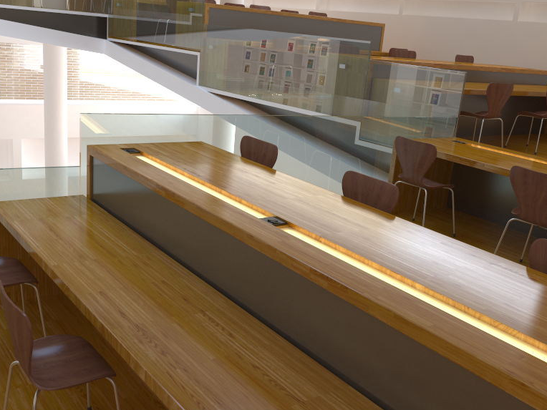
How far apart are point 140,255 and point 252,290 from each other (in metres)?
0.74

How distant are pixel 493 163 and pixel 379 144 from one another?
974 mm

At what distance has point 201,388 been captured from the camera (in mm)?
1915

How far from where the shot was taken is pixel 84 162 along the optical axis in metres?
3.83

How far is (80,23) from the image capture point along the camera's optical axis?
9985 mm

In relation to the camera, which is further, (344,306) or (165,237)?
(165,237)

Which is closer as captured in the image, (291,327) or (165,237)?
(291,327)

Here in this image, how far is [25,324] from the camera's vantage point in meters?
2.10

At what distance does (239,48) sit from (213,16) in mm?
890

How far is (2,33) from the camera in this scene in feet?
30.0

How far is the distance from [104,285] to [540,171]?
9.82 feet

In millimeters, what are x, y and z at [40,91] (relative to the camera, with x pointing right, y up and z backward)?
(-5151, 2513, -14225)

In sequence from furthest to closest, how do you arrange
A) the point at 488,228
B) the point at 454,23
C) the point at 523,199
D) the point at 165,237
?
the point at 454,23 > the point at 488,228 > the point at 523,199 > the point at 165,237

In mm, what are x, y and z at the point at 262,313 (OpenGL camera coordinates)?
(-42, -410, -2397)

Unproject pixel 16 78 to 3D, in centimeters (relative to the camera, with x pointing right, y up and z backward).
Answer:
(-554, 272, -1386)

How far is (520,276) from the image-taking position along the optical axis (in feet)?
7.20

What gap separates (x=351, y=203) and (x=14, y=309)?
1.52 meters

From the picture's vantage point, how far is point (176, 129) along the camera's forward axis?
408 cm

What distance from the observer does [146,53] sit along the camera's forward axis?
964 centimetres

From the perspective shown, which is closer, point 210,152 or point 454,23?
point 210,152

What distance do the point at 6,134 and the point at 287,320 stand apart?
13062 millimetres

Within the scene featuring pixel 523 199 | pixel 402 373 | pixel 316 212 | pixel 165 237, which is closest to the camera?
pixel 402 373

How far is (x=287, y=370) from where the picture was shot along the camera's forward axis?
6.75 feet
